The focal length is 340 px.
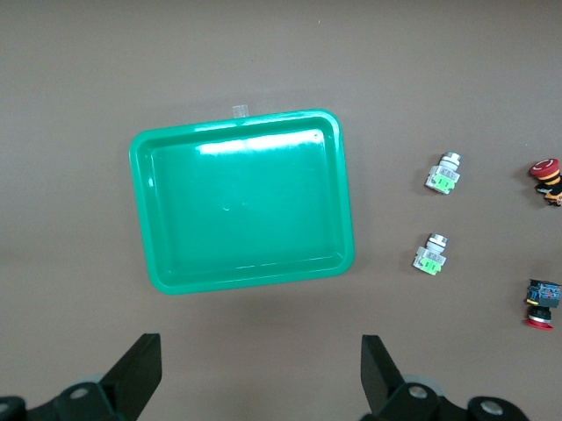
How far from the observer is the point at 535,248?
573 mm

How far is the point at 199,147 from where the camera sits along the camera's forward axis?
552 mm

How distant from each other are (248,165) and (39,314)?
44.3 cm

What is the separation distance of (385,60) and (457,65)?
11.7 centimetres

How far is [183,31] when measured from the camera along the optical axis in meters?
0.536

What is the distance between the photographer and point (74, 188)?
1.838ft

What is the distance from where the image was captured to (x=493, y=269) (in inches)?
22.67

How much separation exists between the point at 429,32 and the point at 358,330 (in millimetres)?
503

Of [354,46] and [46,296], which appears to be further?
[46,296]

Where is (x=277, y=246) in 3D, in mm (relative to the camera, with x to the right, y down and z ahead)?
(-10, 53, 567)

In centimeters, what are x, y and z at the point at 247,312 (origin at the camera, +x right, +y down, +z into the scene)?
(-6.2, 16.8, 58.1)

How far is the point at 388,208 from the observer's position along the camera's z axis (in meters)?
0.565

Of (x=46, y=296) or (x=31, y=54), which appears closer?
(x=31, y=54)

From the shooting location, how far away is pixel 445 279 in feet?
1.893

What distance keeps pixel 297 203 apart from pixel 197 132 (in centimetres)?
19.4

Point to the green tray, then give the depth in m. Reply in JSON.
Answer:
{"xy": [241, 210], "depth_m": 0.562}

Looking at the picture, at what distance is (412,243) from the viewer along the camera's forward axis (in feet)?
1.873
